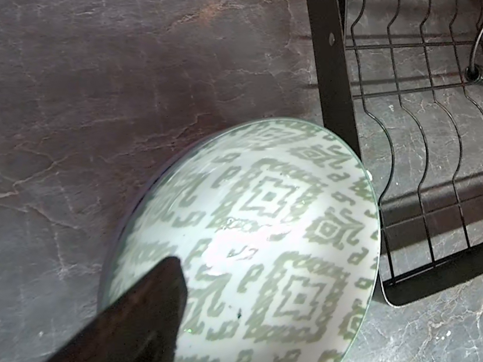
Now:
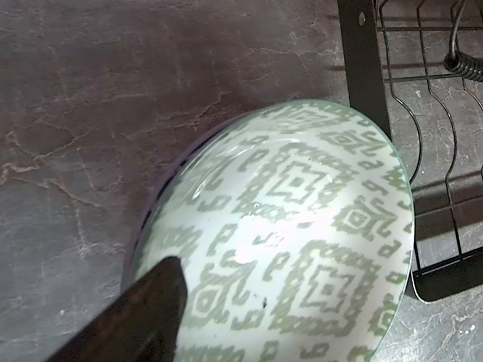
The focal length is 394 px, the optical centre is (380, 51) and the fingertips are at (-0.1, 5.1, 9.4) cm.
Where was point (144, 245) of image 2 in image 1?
[117, 262]
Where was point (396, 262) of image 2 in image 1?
[364, 268]
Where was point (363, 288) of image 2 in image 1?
[334, 295]
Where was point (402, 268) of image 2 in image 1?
[369, 274]
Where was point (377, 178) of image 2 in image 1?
[345, 189]
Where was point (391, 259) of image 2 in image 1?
[359, 266]
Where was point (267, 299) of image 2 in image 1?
[242, 310]
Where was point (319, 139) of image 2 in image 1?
[289, 154]
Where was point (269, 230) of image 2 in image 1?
[243, 243]
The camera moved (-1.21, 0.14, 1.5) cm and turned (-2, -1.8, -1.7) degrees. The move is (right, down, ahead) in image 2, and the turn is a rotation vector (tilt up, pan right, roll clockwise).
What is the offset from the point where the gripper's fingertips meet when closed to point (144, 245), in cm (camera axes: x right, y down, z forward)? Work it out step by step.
In image 1: (117, 262)
Lens distortion: small, but non-square pixels can throw off triangulation
Depth ~ 12.8 cm
Right of the camera ~ -7.7 cm
Down from the camera ~ 5.9 cm
From the fingertips = (right, down, depth) - fingertips = (-7.7, 5.9, 12.8) - (-0.1, 5.1, 9.4) = (-7.6, 0.8, 3.4) cm
If I closed now, would that point be between the fingertips? no
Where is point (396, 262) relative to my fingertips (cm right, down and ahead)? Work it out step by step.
In image 1: (364, 268)
Lens distortion: small
Without the rotation = (364, 268) rotated by (2, 1.8, 1.7) degrees = (370, 250)
Disparity in x = 370 - 396 = -26 px
Pixels from centre = 370 - 380 = -10 px
Depth = (focal length * move right - pixels from centre * move ahead) / disparity = (394 * (-1.21) - (-10) * 1.5) / (-26) = (-476.74 - (-15)) / (-26) = -461.74 / (-26) = 17.8 cm
Right of the camera ~ 0.7 cm
Down from the camera ~ 8.9 cm
From the fingertips = (right, down, depth) - fingertips = (0.7, 8.9, 17.8) - (-0.1, 5.1, 9.4) = (0.8, 3.8, 8.4) cm
If I closed now, would that point be between the fingertips? no
